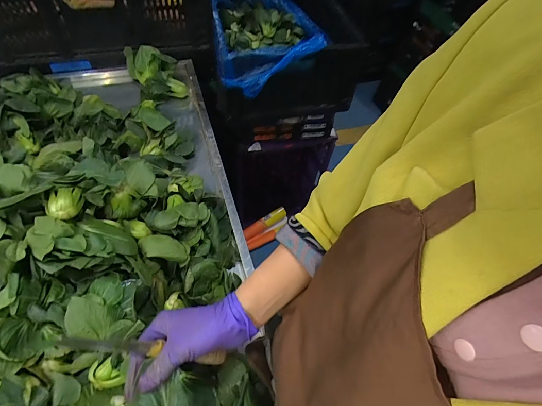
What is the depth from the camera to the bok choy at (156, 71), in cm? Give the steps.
Edge pixels: (124, 48), (188, 95)
Actual span parallel to the image plane ≈ 21.8 cm
Span in pixels = √((188 - 124)² + (95 - 48)²) = 79 px
Focal length ≈ 310 px
Distance from the camera = focal length × actual span / span in pixels = 310 × 21.8 / 79 = 85.5 cm
